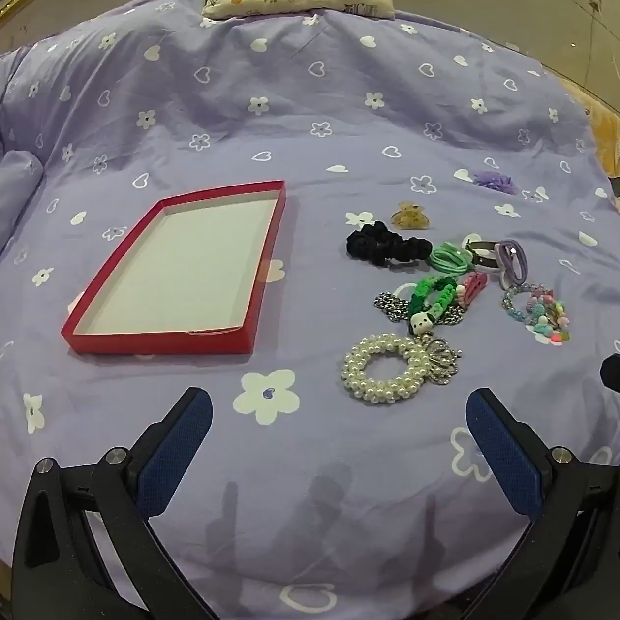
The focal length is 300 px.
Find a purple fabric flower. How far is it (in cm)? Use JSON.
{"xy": [493, 180], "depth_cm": 44.5}
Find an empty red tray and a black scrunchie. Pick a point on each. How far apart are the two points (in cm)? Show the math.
Empty red tray: at (156, 339), depth ≈ 20.8 cm
Black scrunchie: at (385, 248), depth ≈ 30.5 cm
Gap across the image ≈ 20.9 cm
Depth gap = 30.5 - 20.8 = 9.7 cm
Straight-line distance = sqrt(gap across the image^2 + depth gap^2) = sqrt(20.9^2 + 9.7^2) = 23.0 cm
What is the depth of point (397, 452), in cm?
16.0
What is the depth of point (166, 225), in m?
0.390
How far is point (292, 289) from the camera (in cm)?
27.9
